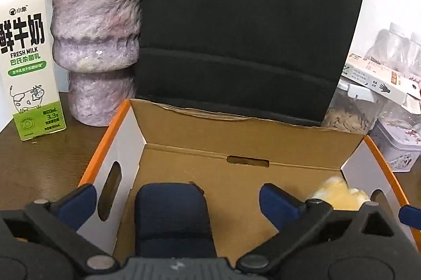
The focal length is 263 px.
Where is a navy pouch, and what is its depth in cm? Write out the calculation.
Pixel: (173, 213)
Edges: (134, 220), (210, 220)
Span in pixels = 210 − 134 = 76 px
True span ≈ 7.0 cm
Distance = focal length × true span ÷ span in pixels = 263 × 7.0 ÷ 76 = 24.2 cm
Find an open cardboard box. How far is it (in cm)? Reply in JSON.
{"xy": [235, 147], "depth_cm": 32.8}
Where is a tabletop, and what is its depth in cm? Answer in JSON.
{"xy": [14, 164], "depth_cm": 29.1}
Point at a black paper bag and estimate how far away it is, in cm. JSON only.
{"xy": [254, 21], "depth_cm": 26.8}
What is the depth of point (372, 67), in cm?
30.0
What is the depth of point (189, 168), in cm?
31.7
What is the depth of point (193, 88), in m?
0.322
